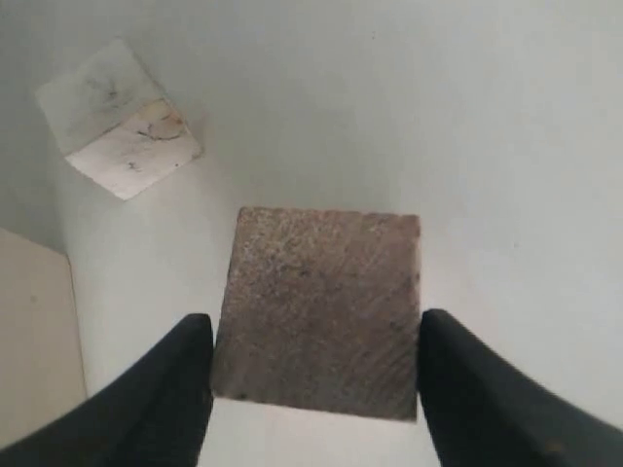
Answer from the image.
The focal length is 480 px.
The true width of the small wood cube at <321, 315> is 0.045 metres.
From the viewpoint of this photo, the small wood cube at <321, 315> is 0.108 metres away.
